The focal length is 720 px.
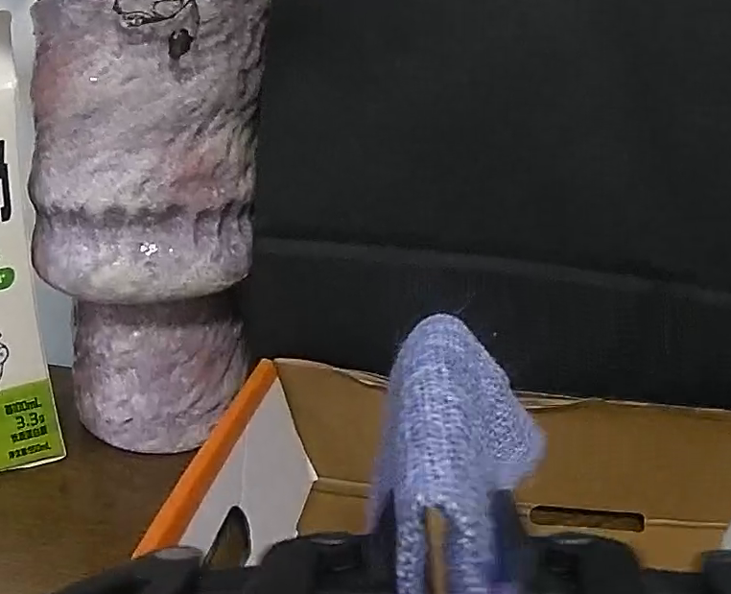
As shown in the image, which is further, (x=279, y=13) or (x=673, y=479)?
(x=673, y=479)

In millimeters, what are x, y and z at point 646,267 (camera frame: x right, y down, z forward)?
(128, -14, 311)

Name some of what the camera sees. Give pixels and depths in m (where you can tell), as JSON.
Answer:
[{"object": "box", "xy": [648, 446], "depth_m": 0.322}, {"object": "purple pouch", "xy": [450, 439]}]

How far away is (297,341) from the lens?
13.60 inches

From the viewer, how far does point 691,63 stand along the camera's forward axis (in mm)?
277

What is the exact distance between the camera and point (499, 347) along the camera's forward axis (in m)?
0.332

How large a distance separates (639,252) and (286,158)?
0.545 ft

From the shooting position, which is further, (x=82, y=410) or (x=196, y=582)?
(x=82, y=410)

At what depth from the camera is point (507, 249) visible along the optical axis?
0.319 meters

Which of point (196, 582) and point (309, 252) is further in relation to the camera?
point (309, 252)

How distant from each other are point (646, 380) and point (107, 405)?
0.283 meters

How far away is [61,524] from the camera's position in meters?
0.320

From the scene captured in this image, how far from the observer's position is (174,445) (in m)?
0.382

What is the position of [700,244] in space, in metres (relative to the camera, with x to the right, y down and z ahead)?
(0.152, -0.025, 0.302)

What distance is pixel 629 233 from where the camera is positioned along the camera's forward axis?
12.10 inches

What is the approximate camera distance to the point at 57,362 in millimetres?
416

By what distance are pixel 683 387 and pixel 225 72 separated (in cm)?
26.6

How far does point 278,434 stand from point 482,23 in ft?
0.671
